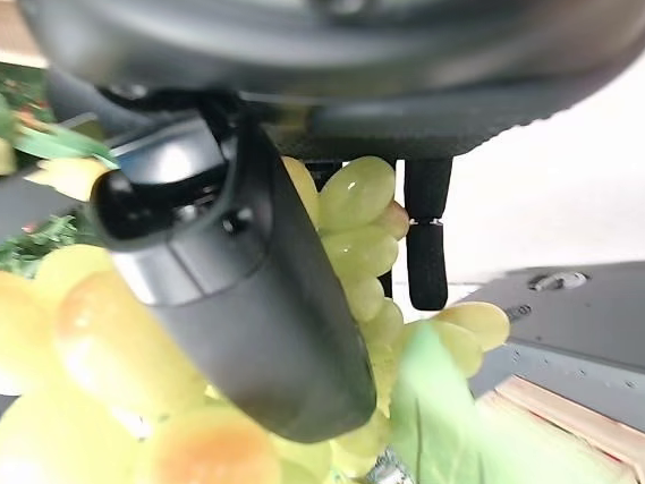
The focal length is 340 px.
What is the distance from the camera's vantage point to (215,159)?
5.6 centimetres

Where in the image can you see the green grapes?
(353, 219)

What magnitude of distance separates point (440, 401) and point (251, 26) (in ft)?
0.35

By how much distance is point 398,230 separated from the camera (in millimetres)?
128

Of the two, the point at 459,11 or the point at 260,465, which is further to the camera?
the point at 260,465

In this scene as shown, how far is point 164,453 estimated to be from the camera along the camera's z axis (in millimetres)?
67

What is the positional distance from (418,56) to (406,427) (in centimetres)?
10.0

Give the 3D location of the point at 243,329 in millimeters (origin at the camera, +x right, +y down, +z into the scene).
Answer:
(-14, 16, 60)

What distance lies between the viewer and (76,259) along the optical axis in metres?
0.09

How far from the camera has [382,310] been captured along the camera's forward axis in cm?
12.0

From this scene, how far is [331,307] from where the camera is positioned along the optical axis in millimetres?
70

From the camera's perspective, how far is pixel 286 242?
0.06 metres

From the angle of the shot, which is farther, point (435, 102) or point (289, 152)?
point (289, 152)

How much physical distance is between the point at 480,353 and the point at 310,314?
0.262 ft

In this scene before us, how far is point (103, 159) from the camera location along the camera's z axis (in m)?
0.21

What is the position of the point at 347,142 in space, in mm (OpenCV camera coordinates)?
(6, -26, 89)

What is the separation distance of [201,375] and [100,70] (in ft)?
0.18

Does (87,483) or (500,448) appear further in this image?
(500,448)
